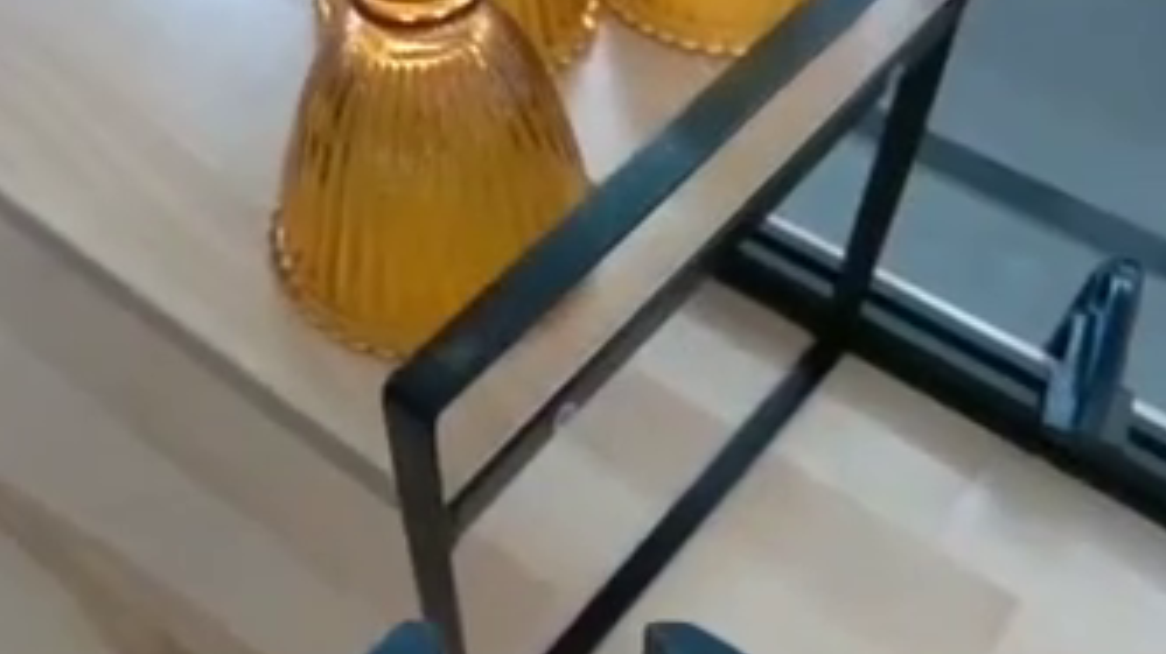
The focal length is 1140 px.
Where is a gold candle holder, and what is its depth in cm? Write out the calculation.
Position in the image: (432, 180)
Endpoints: (299, 111), (561, 111)
Span in the image = 561 - 299 = 262 px
True span ≈ 4.9 cm
Distance from the camera = focal length × true span / span in the image = 1140 × 4.9 / 262 = 21.3 cm
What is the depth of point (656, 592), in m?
0.358
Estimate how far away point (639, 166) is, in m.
0.203
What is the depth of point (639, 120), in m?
0.259
